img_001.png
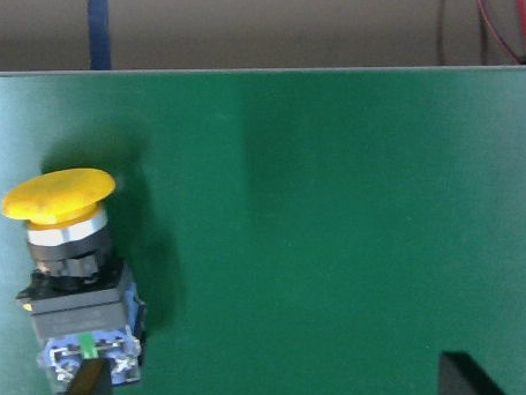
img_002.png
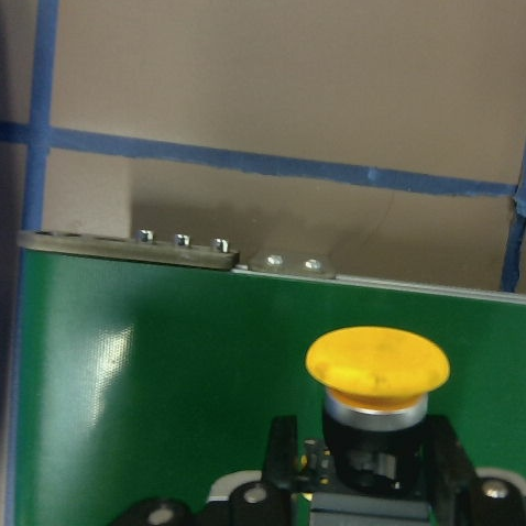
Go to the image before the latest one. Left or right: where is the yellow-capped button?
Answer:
left
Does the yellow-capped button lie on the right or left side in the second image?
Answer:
right
